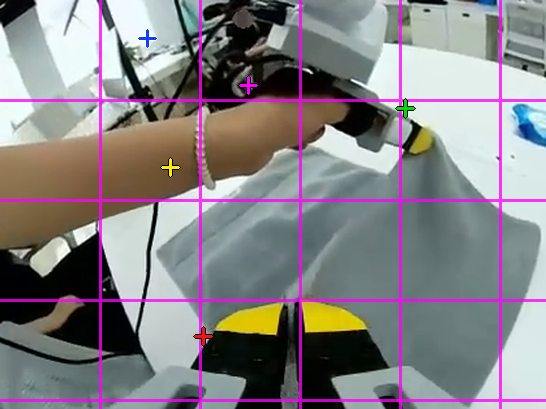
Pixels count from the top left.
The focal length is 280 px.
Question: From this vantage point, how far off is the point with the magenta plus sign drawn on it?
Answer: Approximately 177 millimeters

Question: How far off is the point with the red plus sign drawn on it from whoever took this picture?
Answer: Approximately 300 millimeters

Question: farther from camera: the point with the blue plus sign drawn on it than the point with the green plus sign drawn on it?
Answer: Yes

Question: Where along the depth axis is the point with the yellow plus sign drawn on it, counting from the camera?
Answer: Approximately 148 millimeters

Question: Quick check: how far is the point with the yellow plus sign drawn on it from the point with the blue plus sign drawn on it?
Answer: Approximately 4773 millimeters

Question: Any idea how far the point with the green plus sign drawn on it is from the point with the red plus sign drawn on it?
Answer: Approximately 578 millimeters

